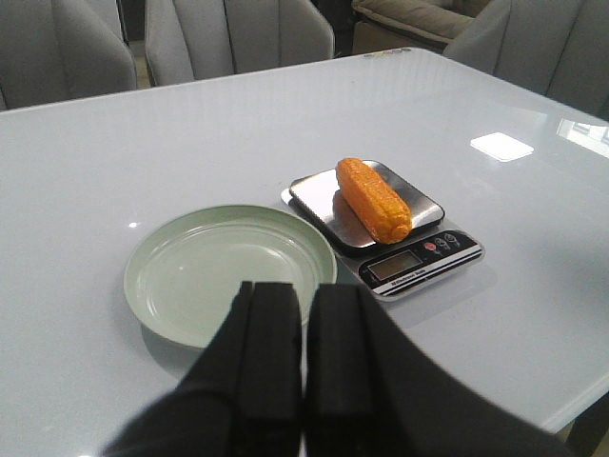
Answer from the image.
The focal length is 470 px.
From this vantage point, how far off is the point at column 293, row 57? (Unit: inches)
Roughly 48.2in from the viewpoint.
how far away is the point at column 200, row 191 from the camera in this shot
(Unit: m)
It's roughly 0.597m from the lens.
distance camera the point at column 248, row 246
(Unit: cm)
Roughly 50.0cm.
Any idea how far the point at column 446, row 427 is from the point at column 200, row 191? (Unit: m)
About 0.557m apart.
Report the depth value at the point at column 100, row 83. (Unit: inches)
I'd estimate 39.6in.
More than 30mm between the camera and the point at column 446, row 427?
yes
